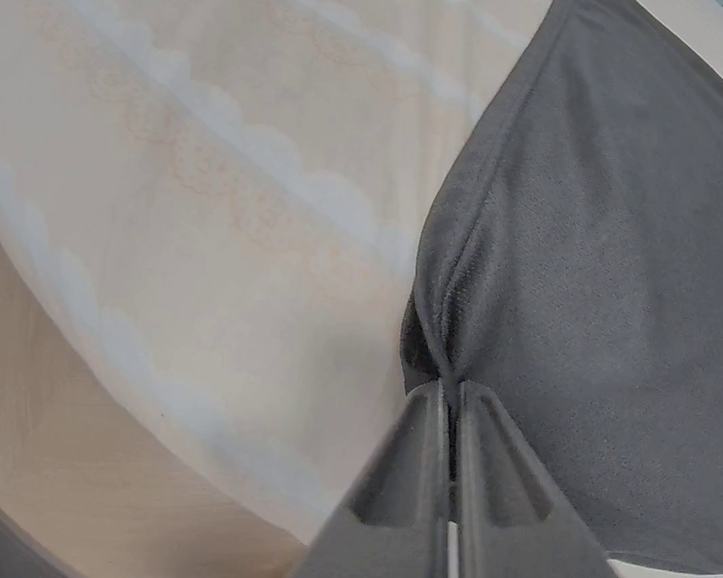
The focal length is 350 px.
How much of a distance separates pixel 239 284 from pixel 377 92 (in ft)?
0.293

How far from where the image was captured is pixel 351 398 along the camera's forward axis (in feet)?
0.335

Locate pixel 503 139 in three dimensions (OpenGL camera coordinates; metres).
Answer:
(0.058, 0.063, -0.130)

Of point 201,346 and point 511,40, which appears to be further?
point 511,40

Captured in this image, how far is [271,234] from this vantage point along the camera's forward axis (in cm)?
10.9

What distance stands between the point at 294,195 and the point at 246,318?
0.134 feet

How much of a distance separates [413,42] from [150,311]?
0.151 meters

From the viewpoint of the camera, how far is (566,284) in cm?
11.8

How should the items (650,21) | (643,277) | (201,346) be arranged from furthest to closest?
(650,21) > (643,277) > (201,346)

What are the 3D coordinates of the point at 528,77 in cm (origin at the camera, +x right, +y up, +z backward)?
(8.2, 10.8, -14.3)

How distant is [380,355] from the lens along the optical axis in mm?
105

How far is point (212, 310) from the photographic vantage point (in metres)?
0.103

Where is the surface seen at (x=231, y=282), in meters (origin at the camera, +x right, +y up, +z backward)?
(-0.038, 0.001, -0.105)

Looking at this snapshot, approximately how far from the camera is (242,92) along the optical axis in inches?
4.64

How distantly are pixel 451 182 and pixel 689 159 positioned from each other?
0.198 m

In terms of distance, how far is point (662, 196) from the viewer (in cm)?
14.6

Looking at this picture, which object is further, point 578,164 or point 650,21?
point 650,21

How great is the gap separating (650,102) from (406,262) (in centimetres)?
22.2

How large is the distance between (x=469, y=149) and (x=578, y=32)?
6.32 inches

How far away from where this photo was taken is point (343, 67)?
0.418 feet

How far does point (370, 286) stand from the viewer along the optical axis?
11.1 cm

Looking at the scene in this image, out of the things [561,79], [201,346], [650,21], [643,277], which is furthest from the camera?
[650,21]

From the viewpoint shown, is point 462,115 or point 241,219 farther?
point 462,115
